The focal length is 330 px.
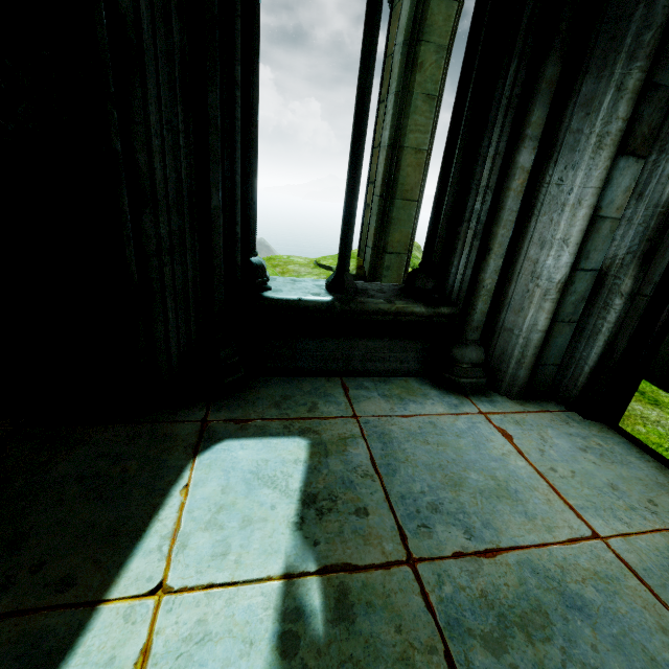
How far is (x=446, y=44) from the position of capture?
558 centimetres

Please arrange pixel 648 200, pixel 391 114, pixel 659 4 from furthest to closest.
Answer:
pixel 391 114, pixel 648 200, pixel 659 4

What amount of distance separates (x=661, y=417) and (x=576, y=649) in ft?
9.60

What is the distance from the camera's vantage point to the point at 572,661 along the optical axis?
50.8 inches

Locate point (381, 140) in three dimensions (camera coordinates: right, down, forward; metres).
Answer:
(0.93, -3.86, 6.65)

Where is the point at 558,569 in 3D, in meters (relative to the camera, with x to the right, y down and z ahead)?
(1.09, 1.14, 1.62)

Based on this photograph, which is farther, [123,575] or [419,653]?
[123,575]

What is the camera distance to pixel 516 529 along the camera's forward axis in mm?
1801

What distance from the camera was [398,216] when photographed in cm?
661

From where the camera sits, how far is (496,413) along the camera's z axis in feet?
9.22

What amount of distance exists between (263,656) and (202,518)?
0.66 m

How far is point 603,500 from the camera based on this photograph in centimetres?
206

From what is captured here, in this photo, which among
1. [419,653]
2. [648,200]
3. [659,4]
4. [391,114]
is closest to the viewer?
[419,653]

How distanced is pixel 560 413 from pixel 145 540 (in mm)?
3173

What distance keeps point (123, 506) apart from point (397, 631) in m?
1.39

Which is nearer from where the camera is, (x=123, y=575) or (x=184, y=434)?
(x=123, y=575)

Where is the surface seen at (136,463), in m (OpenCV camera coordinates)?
(-1.14, 0.74, 1.93)

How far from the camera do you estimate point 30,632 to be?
1191 millimetres

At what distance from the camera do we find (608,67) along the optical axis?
2162mm

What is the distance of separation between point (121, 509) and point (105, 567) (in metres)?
0.28

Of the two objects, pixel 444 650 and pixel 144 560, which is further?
pixel 144 560

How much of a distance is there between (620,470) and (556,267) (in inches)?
59.7

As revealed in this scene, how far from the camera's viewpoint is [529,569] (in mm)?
1606
